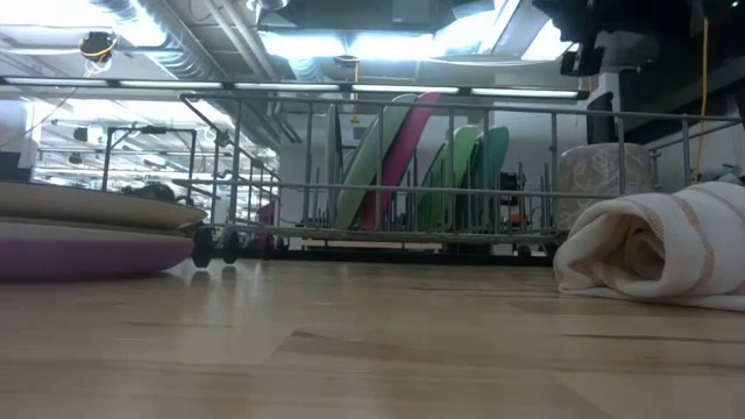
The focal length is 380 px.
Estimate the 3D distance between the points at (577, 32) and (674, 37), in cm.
13.8
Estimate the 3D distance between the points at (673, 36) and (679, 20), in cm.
2.1
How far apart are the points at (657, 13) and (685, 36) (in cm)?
5.2
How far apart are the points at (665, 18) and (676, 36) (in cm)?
3.6
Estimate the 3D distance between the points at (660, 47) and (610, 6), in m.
0.11
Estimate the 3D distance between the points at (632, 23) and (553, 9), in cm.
11.2
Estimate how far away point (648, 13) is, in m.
0.46
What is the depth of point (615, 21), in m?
0.47
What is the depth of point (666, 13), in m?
0.47
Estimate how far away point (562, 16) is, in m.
0.46
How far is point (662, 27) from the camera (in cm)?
48.1
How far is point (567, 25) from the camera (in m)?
0.48
